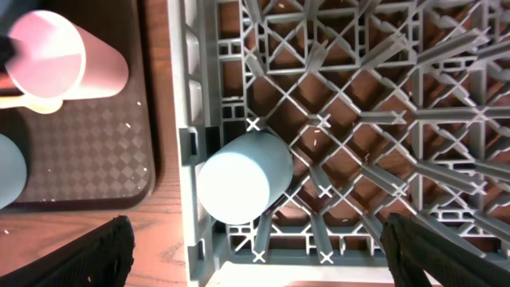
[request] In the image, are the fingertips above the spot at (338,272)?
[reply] yes
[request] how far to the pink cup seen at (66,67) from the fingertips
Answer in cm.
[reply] 28.4
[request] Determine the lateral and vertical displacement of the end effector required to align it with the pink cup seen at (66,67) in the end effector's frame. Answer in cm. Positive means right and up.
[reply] (-19.6, 3.1)
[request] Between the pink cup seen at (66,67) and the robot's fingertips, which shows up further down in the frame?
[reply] the robot's fingertips
